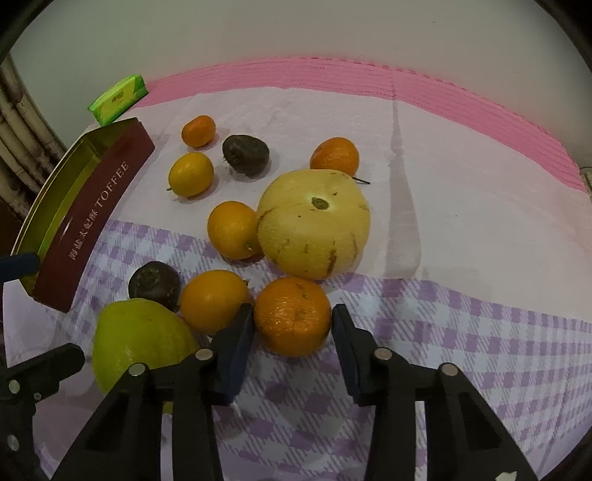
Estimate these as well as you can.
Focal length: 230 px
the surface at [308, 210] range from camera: 4 inches.
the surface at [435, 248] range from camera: 6 inches.
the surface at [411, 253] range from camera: 6 inches.
